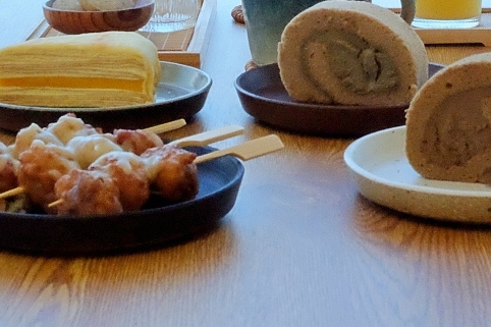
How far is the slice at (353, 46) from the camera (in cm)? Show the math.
Edges: (277, 54), (427, 55)
Physical size ≈ 10.2 cm
Size in pixels = √((427 − 277)² + (55 − 54)²) = 150 px
Focal length ≈ 1360 px
Depth = focal length × physical size / size in pixels = 1360 × 10.2 / 150 = 92.5 cm
